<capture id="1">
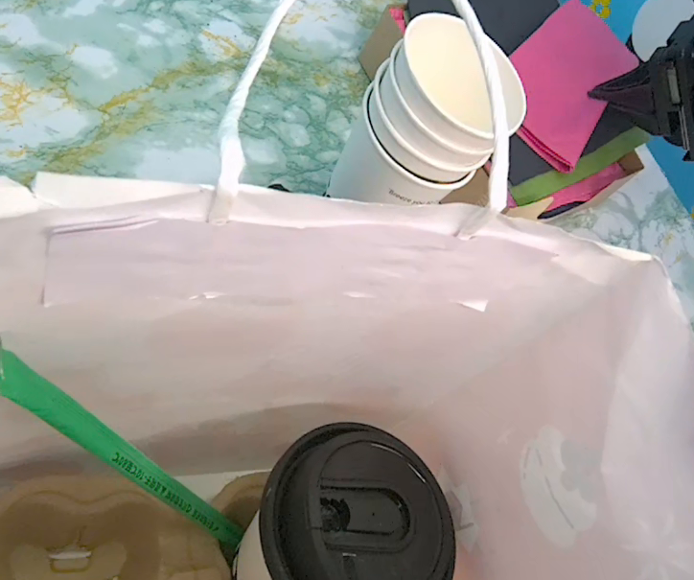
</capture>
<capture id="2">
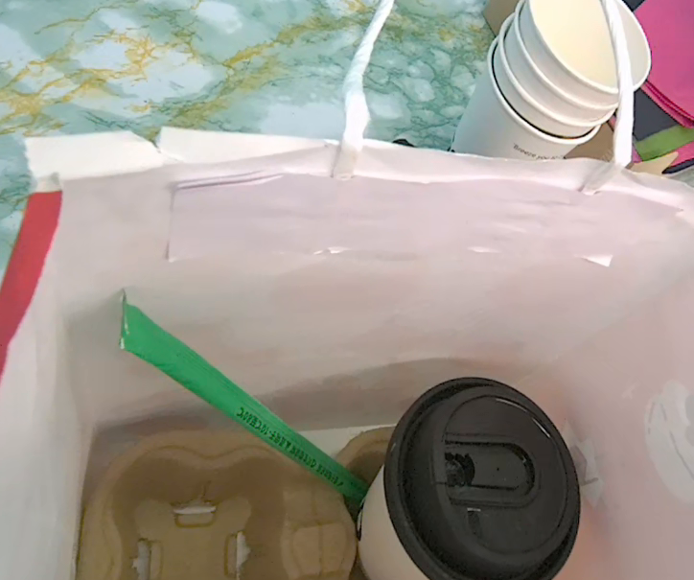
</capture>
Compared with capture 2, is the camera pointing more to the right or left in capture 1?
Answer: right
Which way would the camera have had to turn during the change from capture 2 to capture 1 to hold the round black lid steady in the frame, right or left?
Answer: left
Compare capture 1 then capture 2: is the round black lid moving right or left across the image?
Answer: right
